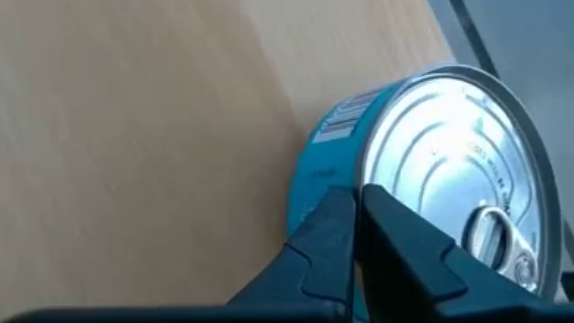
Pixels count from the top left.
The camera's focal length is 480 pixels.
Measured from the camera, the farther of the surface at (524, 131) and the surface at (568, 53) is the surface at (568, 53).
The surface at (132, 81) is at a depth of 13.3 centimetres.
From where the picture was taken, the surface at (250, 25) is about 15.4 centimetres away.
The surface at (548, 62) and the surface at (375, 60) differ in depth, and the closer of them is the surface at (375, 60).
The actual distance between the surface at (568, 53) and the surface at (524, 131) is close to 213.1 centimetres.
Seen from the camera, the surface at (166, 50) lies at a depth of 13.9 centimetres.
